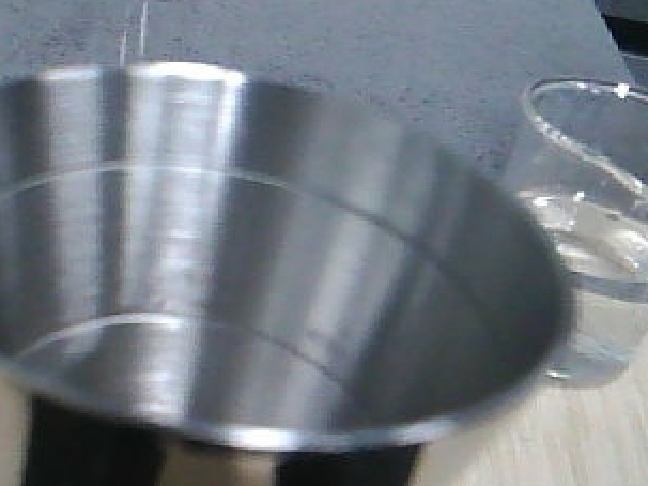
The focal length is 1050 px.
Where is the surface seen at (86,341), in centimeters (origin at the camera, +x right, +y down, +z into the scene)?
(-2.5, 1.0, 10.8)

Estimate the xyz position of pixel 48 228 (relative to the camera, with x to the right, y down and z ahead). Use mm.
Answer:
(-26, -1, 98)

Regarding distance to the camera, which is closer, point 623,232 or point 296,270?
point 296,270

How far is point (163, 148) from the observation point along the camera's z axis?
0.335 ft

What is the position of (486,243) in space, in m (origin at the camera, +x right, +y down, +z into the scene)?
(0.013, 0.000, 0.091)

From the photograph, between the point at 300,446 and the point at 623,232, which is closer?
the point at 300,446

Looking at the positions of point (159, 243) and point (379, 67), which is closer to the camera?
point (159, 243)

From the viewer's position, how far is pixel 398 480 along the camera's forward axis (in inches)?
2.47

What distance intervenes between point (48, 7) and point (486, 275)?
414mm

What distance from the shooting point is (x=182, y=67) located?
0.10m

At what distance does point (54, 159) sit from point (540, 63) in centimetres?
45.7

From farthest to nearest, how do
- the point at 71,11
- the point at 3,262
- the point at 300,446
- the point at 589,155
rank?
the point at 71,11
the point at 589,155
the point at 3,262
the point at 300,446

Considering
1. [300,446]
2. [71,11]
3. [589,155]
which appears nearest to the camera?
[300,446]

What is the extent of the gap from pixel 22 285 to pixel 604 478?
0.17 meters

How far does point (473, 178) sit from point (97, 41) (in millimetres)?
376

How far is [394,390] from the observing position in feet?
0.33

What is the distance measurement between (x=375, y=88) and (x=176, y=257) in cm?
35.9

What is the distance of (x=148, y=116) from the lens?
10.0 centimetres

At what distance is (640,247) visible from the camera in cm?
24.9

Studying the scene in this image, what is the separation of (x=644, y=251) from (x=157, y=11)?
0.30m

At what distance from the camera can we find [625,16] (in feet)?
2.49

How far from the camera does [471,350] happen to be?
0.293 ft

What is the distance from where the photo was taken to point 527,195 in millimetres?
258
